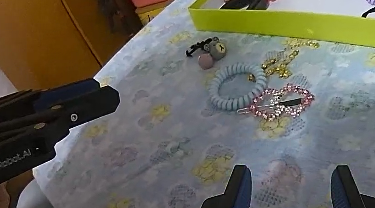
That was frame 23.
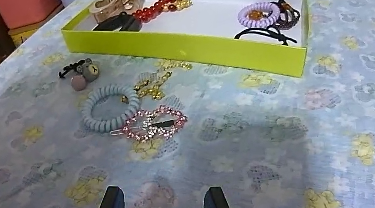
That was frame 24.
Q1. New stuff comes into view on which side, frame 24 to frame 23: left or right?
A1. Left.

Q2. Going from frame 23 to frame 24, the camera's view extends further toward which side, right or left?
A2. Right.

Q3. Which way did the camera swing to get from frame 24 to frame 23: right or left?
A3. Left.

